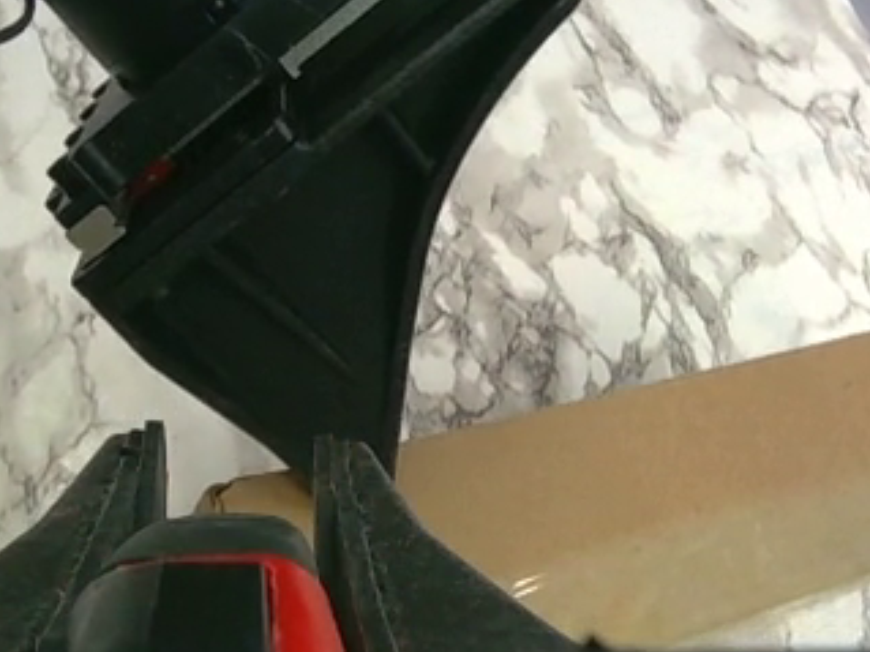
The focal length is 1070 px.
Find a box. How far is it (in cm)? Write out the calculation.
Pixel: (653, 516)
Edges: (748, 363), (805, 599)
Size in the image = √((805 - 748)² + (599 - 363)²) = 243 px
Actual size ≈ 6.1 cm
Depth = focal length × actual size / size in the image = 1070 × 6.1 / 243 = 26.9 cm
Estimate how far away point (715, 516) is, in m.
0.257
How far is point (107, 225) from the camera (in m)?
0.187
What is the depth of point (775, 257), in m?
0.548
